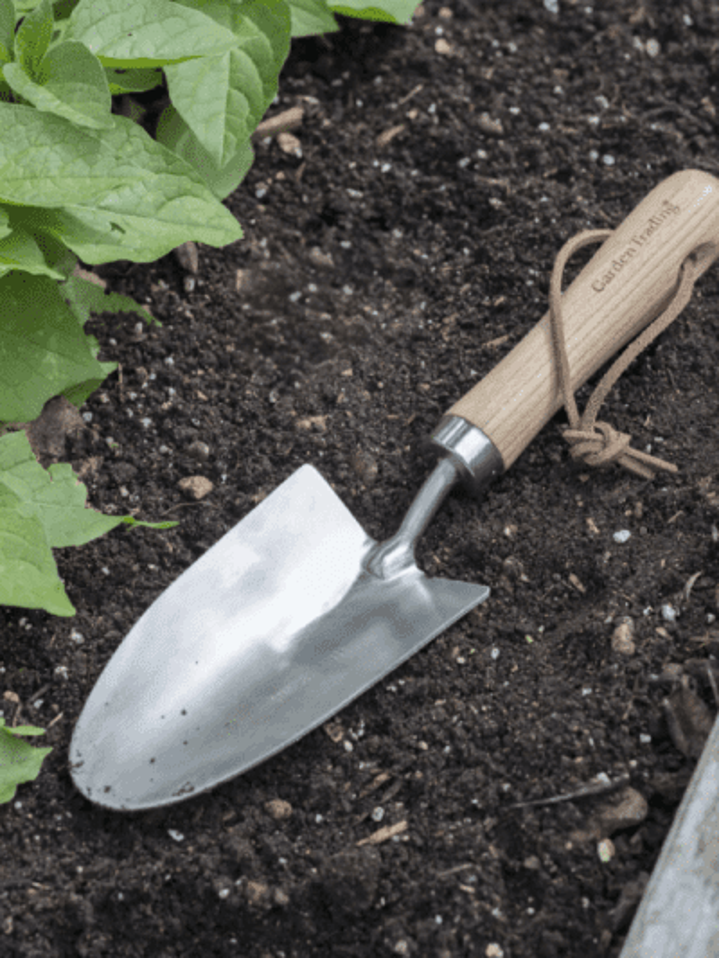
The estimated depth of the metal shaft at (414, 523) from the camera is 49.7 centimeters.
distance from the leather hanging loop at (586, 425) to the metal shaft at (414, 523) is roughly 7.3 centimeters
The distance separating the green leaf at (200, 155) and the small twig at (577, 793) is roughly 27.9 centimeters.
The camera is separated from the small twig at (577, 793) by 44.4 centimeters.
The green leaf at (200, 155) appears at a camera distance of 54.8 centimeters.
The camera is separated from the leather hanging loop at (586, 425) by 51.0 centimeters.
Looking through the camera, the trowel blade at (254, 649) is about 47.7 centimeters away.
